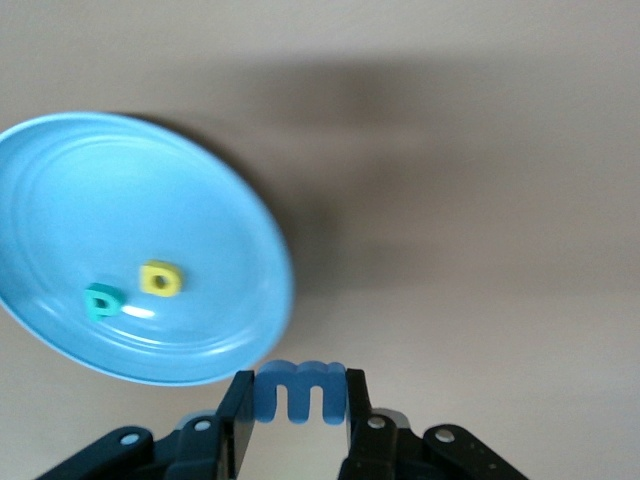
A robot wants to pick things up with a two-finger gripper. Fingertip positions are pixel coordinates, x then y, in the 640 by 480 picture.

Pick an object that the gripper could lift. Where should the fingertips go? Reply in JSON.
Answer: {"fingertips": [[130, 270], [198, 283]]}

